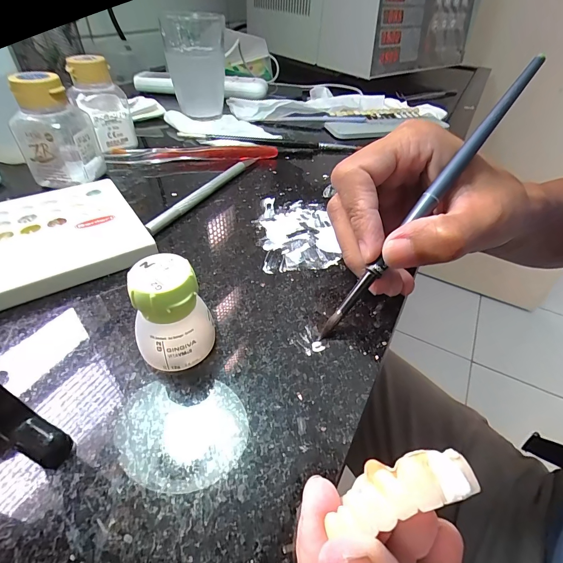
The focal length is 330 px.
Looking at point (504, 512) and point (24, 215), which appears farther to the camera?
point (504, 512)

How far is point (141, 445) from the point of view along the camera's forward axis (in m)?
0.118

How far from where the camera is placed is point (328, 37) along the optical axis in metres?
0.598

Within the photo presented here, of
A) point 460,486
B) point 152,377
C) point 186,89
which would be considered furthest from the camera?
point 186,89

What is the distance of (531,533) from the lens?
293 millimetres

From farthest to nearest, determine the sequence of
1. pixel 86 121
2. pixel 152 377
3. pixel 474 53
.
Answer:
pixel 474 53, pixel 86 121, pixel 152 377

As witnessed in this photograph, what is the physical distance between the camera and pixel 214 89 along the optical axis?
42.2 cm

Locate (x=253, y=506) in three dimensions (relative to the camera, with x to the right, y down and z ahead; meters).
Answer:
(-0.009, 0.074, 0.106)

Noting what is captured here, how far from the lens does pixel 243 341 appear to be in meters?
0.154

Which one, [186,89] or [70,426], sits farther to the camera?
[186,89]

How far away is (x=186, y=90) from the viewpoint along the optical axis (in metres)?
0.418

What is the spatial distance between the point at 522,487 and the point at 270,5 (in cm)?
83.4

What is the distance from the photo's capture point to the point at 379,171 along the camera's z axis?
15.5cm

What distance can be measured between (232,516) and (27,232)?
191 mm

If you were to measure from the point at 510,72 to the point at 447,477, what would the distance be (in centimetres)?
109.2

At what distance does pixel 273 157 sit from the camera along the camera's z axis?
30.6 centimetres

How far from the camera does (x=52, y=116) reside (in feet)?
0.731

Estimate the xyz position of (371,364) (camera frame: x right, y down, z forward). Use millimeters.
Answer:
(41, 38, 148)

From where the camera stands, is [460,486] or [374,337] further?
[374,337]

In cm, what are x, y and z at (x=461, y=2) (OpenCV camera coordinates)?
(34.1, -52.9, 61.6)

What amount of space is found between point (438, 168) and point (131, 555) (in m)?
0.193

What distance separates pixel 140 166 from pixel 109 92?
0.069 metres
